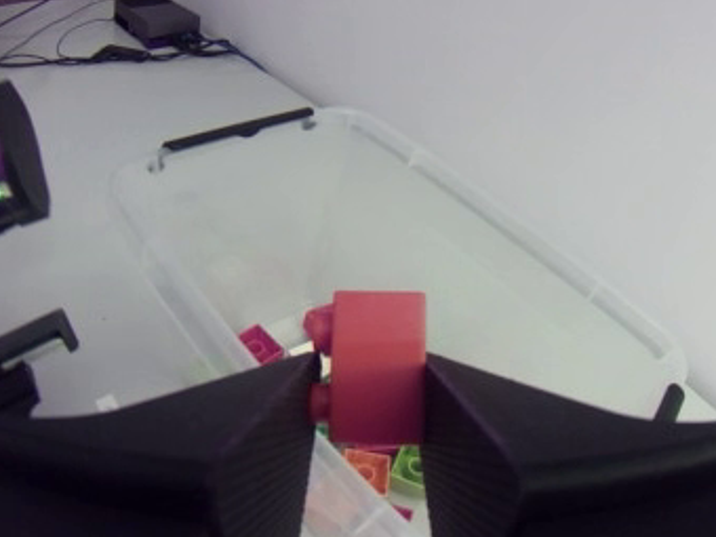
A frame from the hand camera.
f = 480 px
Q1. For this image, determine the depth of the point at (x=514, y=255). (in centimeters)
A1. 29.0

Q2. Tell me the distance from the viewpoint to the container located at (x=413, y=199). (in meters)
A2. 0.325

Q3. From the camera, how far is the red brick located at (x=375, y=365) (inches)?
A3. 3.6

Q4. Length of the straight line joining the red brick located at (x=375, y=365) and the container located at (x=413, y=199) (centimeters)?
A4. 24.6

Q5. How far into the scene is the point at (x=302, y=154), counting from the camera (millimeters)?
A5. 319

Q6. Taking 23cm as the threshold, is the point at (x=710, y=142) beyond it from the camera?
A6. yep

